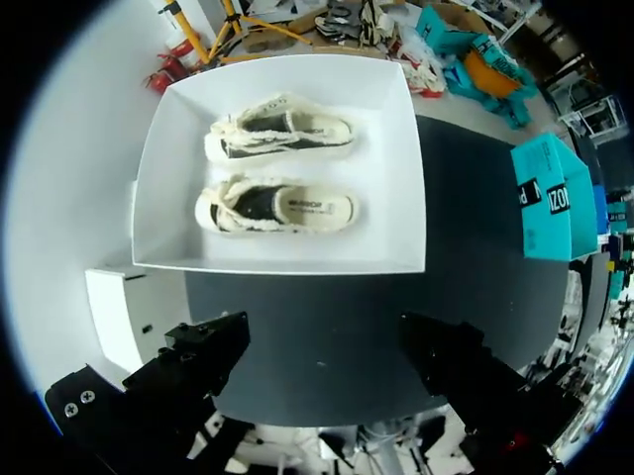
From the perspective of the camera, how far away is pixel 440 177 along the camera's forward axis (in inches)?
13.63

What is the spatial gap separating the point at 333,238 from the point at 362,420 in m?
0.419

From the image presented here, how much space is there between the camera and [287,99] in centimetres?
25.3

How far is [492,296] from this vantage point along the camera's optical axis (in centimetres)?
34.5

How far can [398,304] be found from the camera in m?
0.346

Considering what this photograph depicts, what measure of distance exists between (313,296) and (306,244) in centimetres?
8.7

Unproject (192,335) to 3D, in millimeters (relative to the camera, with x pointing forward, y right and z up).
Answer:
(70, -55, -39)

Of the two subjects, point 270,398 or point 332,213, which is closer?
point 332,213

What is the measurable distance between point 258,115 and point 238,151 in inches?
2.63

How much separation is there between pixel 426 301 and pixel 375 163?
0.877 ft

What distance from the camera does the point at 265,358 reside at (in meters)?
0.347

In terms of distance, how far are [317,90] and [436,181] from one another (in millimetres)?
274

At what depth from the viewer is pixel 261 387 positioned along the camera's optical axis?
348 mm

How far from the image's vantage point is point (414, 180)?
0.226 meters

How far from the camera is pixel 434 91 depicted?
104.9 cm

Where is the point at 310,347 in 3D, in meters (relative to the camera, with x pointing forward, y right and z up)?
(0.347, -0.022, -0.188)

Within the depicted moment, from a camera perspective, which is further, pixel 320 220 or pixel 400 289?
pixel 400 289

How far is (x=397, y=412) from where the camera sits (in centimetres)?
34.7

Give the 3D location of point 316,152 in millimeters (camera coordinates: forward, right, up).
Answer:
(322, -10, 150)

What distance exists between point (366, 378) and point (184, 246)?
43.4 cm

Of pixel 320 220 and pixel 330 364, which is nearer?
pixel 320 220
